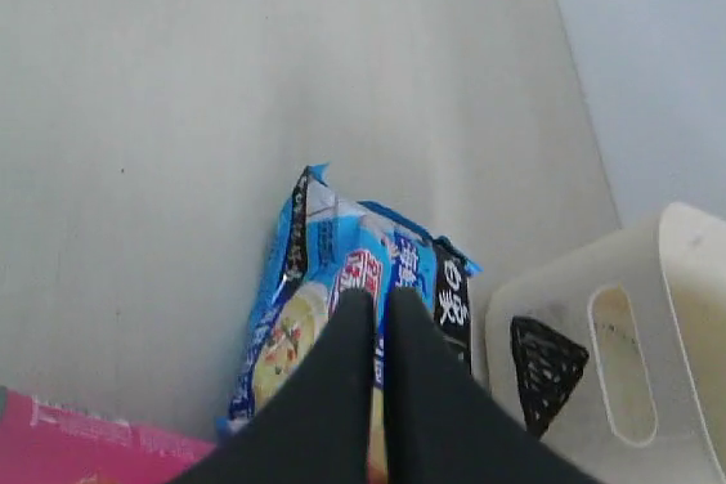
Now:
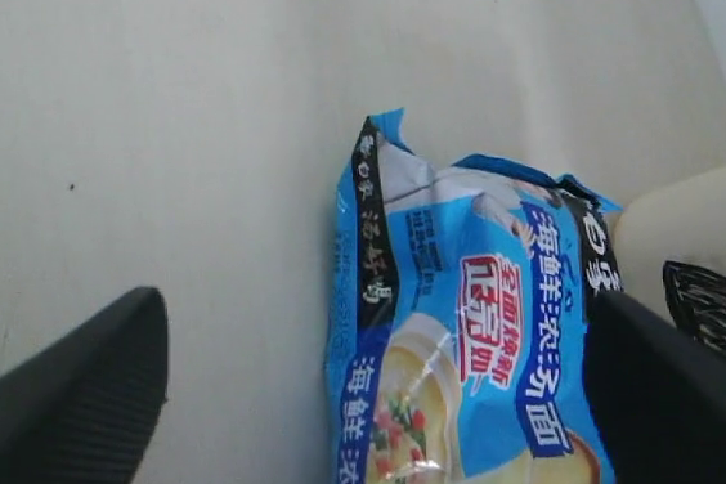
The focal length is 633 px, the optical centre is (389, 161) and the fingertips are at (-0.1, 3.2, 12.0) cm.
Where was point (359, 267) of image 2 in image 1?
[285, 258]
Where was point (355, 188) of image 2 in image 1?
[292, 209]
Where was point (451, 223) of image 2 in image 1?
[343, 231]
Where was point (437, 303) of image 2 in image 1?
[327, 278]
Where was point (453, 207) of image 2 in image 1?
[346, 221]
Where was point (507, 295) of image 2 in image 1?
[369, 277]
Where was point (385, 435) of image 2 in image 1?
[275, 340]
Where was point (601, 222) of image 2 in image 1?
[461, 271]
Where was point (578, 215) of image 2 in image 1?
[441, 257]
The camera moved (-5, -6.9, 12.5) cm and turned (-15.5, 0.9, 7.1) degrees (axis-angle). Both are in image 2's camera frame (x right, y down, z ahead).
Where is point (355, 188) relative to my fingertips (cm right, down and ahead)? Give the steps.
In image 1: (292, 209)
Lens distortion: small
With the camera's turn undone = (292, 209) rotated by (15.5, -0.9, -7.1) degrees = (276, 49)
Shift in y = 49 − 188 = -139 px
Pixels from centre = 49 − 161 = -112 px
Depth = (focal length × move down − pixels from centre × move ahead) / shift = (633 × (-6.9) − (-112) × 12.5) / (-139) = (-4367.7 − (-1400)) / (-139) = -2967.7 / (-139) = 21.4 cm
Right of the camera = (x − centre x) × depth / focal length = (355 − 389) × 21.4 / 633 = -1.1 cm
Down from the camera = (y − centre y) × depth / focal length = (188 − 161) × 21.4 / 633 = 0.9 cm
From the fingertips = (right, down, depth) − fingertips = (-1.1, 0.9, 21.4) − (-0.1, 3.2, 12.0) = (-1.0, -2.3, 9.4) cm
Between the fingers? no
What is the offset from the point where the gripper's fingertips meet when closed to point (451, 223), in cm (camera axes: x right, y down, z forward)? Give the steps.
In image 1: (343, 231)
Lens distortion: small
With the camera's turn undone = (343, 231) rotated by (15.5, -0.9, -7.1) degrees = (331, 65)
Shift in y = 65 − 223 = -158 px
Pixels from centre = 65 − 161 = -96 px
Depth = (focal length × move down − pixels from centre × move ahead) / shift = (633 × (-6.9) − (-96) × 12.5) / (-158) = (-4367.7 − (-1200)) / (-158) = -3167.7 / (-158) = 20.0 cm
Right of the camera = (x − centre x) × depth / focal length = (451 − 389) × 20.0 / 633 = 2.0 cm
Down from the camera = (y − centre y) × depth / focal length = (223 − 161) × 20.0 / 633 = 2.0 cm
From the fingertips = (right, down, depth) − fingertips = (2.0, 2.0, 20.0) − (-0.1, 3.2, 12.0) = (2.1, -1.2, 8.0) cm
Between the fingers? no
